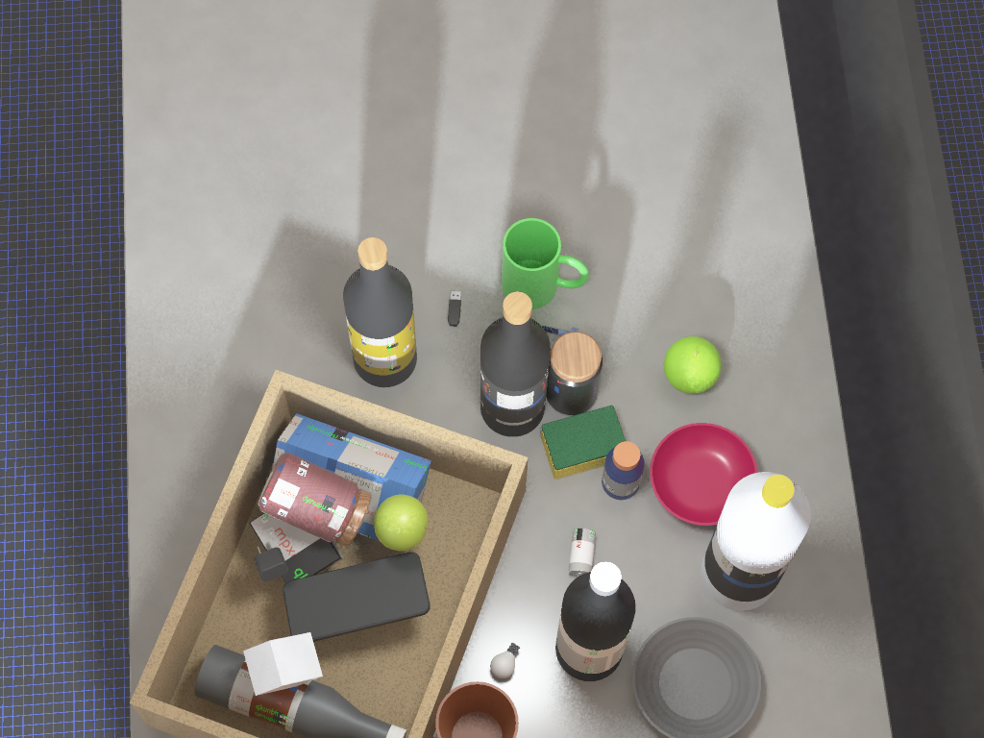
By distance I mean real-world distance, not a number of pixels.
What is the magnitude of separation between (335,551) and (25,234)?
1.205 m

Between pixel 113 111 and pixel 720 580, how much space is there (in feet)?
5.018

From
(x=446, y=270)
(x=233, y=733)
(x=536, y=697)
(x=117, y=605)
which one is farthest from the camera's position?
(x=117, y=605)

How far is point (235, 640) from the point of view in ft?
7.127

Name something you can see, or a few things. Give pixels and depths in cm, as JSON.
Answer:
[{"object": "sponge", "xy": [580, 441], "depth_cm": 222.3}, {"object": "phone", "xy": [356, 597], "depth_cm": 211.4}]

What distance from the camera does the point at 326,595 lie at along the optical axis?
6.953 ft

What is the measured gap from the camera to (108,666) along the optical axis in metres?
2.858

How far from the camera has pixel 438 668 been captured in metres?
2.044

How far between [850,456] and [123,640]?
1.096 m

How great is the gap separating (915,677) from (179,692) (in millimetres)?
918

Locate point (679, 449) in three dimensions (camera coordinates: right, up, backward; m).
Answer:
(0.218, -0.093, -2.252)

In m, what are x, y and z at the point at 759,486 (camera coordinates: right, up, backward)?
(0.270, -0.119, -1.953)

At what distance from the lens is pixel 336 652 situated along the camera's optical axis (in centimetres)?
216.8

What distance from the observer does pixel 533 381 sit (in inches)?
83.32

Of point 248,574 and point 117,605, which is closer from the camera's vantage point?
point 248,574

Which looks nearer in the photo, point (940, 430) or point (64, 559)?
point (940, 430)

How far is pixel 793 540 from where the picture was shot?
197.2cm

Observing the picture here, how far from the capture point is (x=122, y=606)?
9.483 ft
